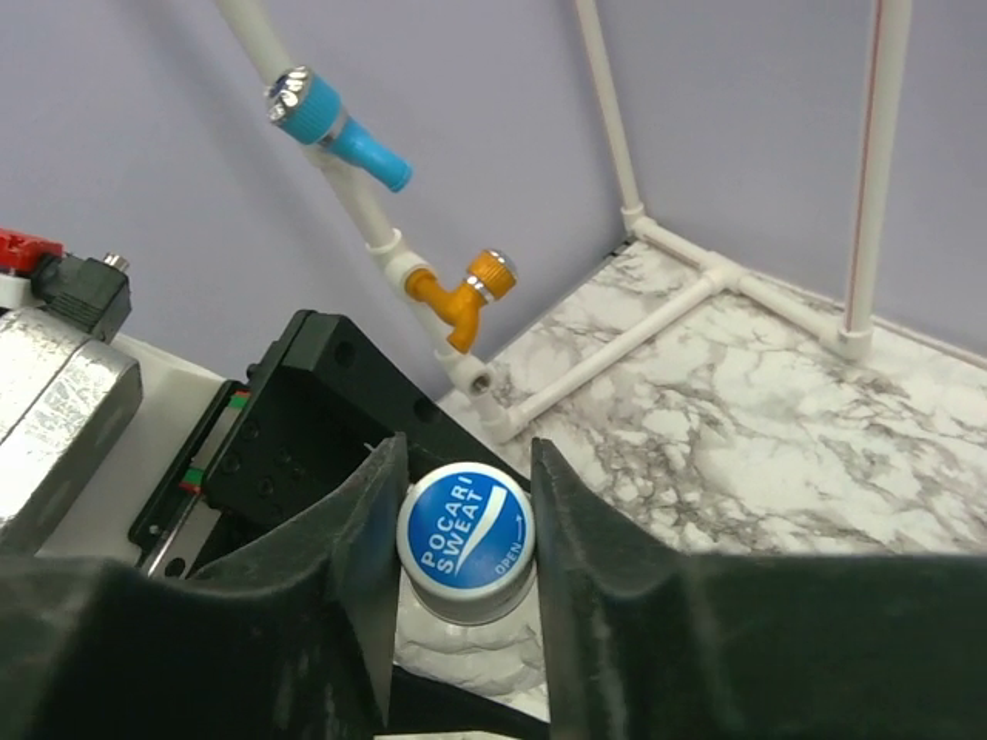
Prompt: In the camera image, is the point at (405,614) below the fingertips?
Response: yes

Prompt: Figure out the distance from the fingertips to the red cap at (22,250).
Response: 10.5 cm

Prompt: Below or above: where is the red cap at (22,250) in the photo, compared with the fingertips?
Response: above

